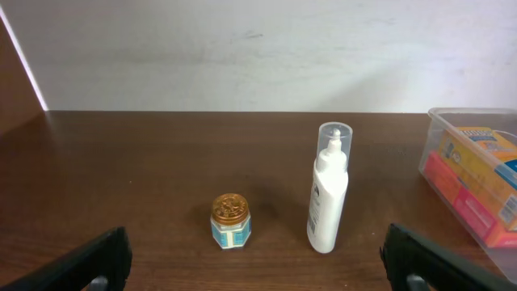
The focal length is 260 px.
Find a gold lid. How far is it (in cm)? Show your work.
Location: (230, 210)
Opposite edges: (212, 209), (248, 209)
Size in the image = 248 - 212 = 36 px
True size: about 3.8 cm
Depth = focal length * true size / size in the image = 260 * 3.8 / 36 = 27.4 cm
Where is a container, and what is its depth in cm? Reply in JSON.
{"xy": [467, 168], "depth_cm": 31.5}
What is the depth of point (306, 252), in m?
0.288
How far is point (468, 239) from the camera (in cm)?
30.2
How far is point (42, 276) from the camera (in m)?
0.061
